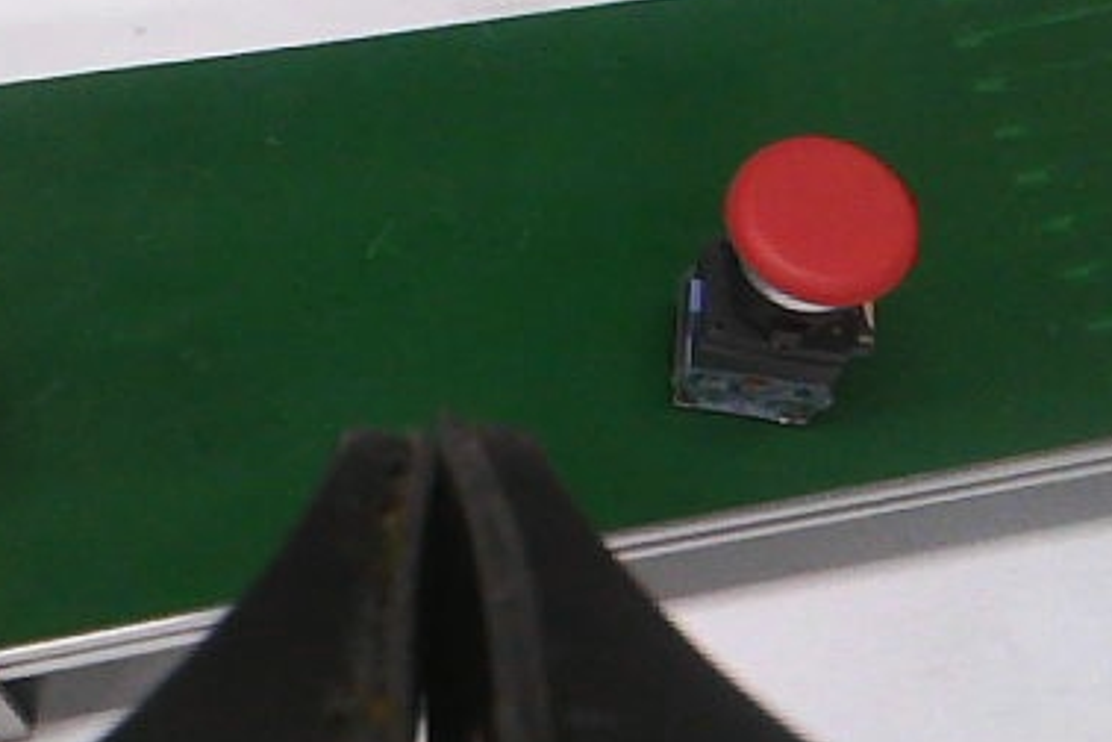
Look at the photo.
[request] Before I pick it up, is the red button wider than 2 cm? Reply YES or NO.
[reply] YES
